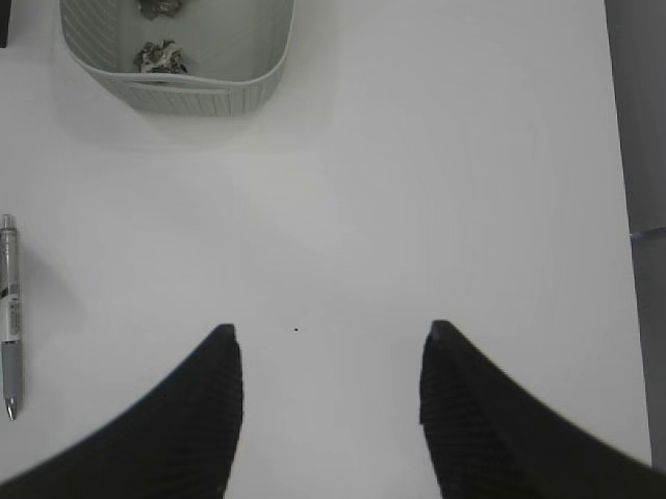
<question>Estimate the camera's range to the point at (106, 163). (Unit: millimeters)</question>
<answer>~413 millimeters</answer>
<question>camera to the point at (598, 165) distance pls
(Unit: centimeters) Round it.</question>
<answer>~47 centimeters</answer>
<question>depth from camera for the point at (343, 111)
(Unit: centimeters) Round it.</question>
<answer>~44 centimeters</answer>
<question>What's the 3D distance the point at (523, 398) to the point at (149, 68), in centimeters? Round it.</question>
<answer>~40 centimeters</answer>
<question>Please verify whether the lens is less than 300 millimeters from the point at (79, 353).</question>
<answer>No</answer>
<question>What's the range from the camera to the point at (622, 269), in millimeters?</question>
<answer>~456 millimeters</answer>
